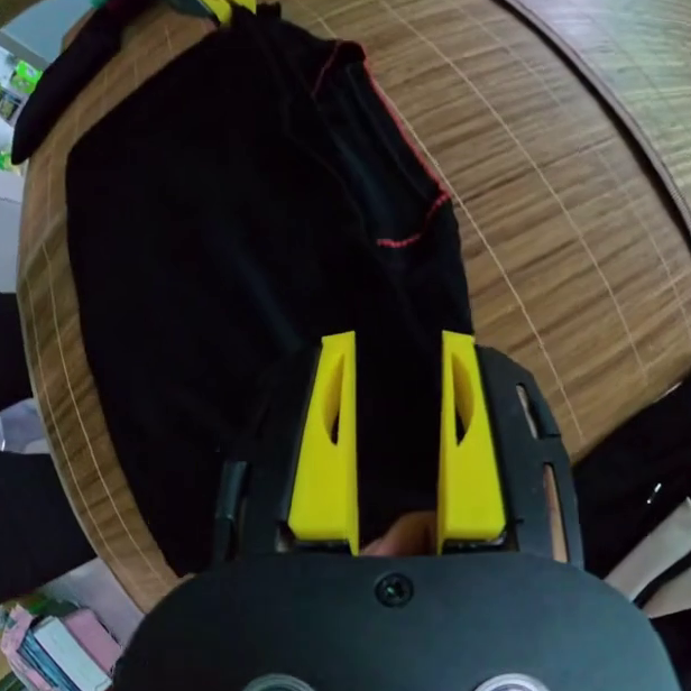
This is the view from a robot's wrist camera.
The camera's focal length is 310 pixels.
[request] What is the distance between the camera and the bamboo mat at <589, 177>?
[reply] Its depth is about 15.0 cm.
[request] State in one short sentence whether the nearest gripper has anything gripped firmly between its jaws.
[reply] No, its jaws are open with nothing clamped firmly between them.
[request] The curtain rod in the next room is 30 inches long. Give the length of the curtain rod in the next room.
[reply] 30 inches
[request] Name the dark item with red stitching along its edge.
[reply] A piece of black fabric, likely a garment.
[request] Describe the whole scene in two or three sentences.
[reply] A gripper with yellow jaws is positioned over a black cloth item with red stitching, spread on a brown wood-look surface with pale lines. Part of another gripper with yellow tips is visible at the top. Dark clothing and assorted items can be seen around the edges of the surface.
